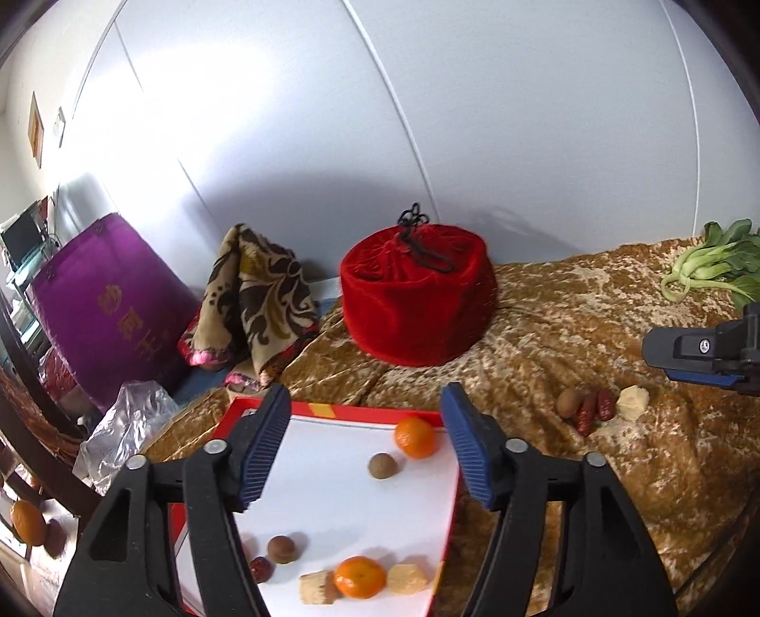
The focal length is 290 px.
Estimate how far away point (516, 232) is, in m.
0.321
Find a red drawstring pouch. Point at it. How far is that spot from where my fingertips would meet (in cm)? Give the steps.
Where the fingertips would meet: at (365, 387), depth ≈ 13.1 cm
Red drawstring pouch: at (418, 284), depth ≈ 24.8 cm
Forward = object depth - fingertip depth = 24.8 - 13.1 = 11.7 cm
Right of the fingertips ≈ 4.5 cm
Down from the fingertips ≈ -5.8 cm
Total distance = √(forward² + right² + down²) = √(11.7² + 4.5² + (-5.8)²) = 13.8 cm
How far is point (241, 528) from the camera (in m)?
0.200
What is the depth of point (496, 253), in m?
0.350
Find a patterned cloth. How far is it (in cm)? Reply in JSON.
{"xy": [257, 315], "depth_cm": 33.8}
